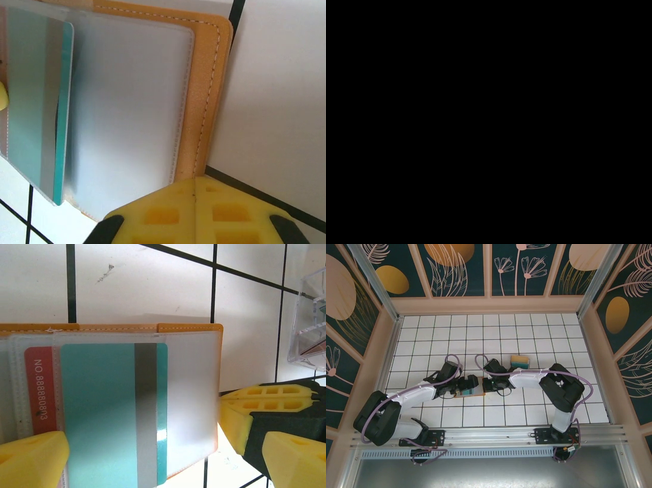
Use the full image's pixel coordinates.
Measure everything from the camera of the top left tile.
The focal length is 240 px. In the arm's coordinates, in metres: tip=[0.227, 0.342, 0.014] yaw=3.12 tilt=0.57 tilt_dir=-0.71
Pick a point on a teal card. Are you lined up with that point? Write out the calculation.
Teal card: at (30, 94)
Going straight down, the gripper lands at: (199, 186)
Error right in the picture: about -0.079 m
Error up in the picture: about 0.038 m
Picture right, in the arm's axes = (cos(yaw), sin(yaw)) = (cos(3.12), sin(3.12)) = (-1.000, 0.022)
Picture up, in the arm's axes = (-sin(yaw), cos(yaw)) = (-0.022, -1.000)
Move = error right * picture right + error up * picture up = -0.079 * (-1.000, 0.022) + 0.038 * (-0.022, -1.000) = (0.078, -0.040) m
Goal = tip + move = (0.227, 0.342) + (0.078, -0.040) = (0.305, 0.302) m
Distance to move = sqrt(0.078^2 + (-0.040)^2) = 0.088 m
Lined up (within 0.02 m)? 0.088 >= 0.02, so no
